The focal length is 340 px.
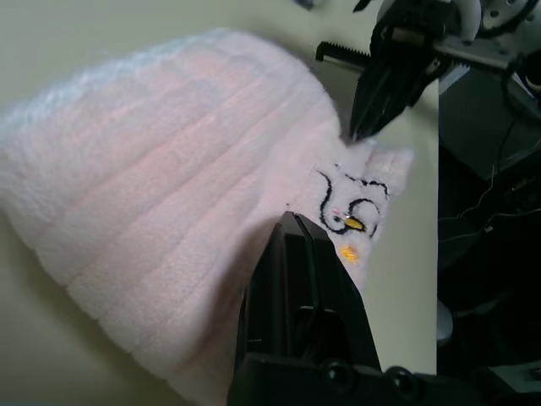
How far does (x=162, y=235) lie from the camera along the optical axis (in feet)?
0.367

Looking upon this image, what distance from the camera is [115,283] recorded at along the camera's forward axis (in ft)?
0.334

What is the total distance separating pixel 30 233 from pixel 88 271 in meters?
0.022

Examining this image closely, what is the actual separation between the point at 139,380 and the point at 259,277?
7.2 centimetres

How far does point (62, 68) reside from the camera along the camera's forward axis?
0.200 m

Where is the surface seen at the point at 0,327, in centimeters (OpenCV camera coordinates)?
(-9.8, 4.5, 12.0)

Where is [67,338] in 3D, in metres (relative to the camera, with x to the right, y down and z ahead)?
(-0.078, 0.051, 0.127)

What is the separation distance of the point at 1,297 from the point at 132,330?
0.065 m

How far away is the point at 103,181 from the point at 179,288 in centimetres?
4.4

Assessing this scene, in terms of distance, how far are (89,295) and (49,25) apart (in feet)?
0.662

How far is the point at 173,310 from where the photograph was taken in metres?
0.103

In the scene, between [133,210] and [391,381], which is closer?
[391,381]

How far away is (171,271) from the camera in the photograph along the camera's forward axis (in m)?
0.107

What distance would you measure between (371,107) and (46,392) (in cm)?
23.1

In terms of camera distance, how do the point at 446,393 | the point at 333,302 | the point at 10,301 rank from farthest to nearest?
the point at 10,301, the point at 333,302, the point at 446,393

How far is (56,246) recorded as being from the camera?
102 mm

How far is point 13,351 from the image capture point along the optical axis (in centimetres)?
11.9

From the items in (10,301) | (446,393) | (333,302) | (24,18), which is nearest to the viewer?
(446,393)

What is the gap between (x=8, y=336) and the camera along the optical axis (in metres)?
0.120

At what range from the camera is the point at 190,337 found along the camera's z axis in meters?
0.104

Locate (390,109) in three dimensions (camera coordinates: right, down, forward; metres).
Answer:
(0.085, -0.067, 0.234)

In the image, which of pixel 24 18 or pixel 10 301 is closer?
pixel 10 301

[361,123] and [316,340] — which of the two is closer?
[316,340]
